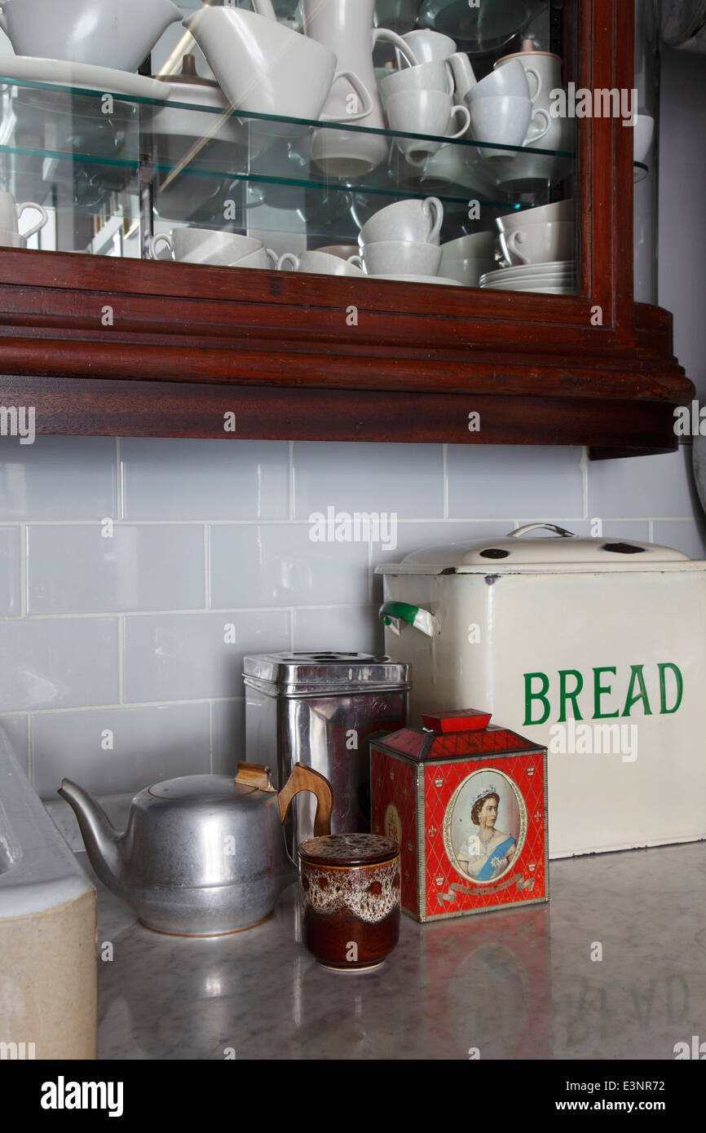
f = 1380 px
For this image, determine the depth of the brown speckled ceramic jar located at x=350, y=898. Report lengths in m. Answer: The brown speckled ceramic jar located at x=350, y=898 sits about 0.862 m away.
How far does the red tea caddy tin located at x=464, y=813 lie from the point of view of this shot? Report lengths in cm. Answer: Somewhere near 95.2 cm.
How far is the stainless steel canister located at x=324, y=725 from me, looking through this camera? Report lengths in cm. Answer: I'd estimate 103.3 cm.
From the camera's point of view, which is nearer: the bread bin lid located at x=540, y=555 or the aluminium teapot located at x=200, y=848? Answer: The closer one is the aluminium teapot.
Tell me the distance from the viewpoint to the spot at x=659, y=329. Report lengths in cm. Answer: 109.8 cm.
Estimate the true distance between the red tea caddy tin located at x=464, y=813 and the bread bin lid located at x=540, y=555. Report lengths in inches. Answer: approx 8.6 in
